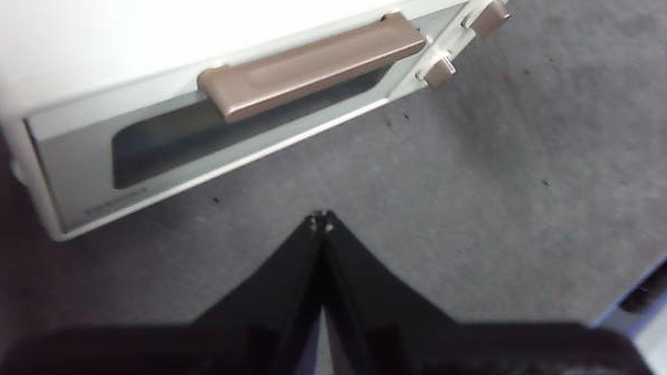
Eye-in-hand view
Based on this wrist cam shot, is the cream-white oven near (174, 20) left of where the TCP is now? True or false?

true

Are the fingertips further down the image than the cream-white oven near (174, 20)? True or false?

true

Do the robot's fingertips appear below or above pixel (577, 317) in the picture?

above

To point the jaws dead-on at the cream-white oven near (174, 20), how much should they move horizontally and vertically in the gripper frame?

left: 2.7 in, up: 1.4 in

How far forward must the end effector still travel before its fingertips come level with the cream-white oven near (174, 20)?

5.2 in

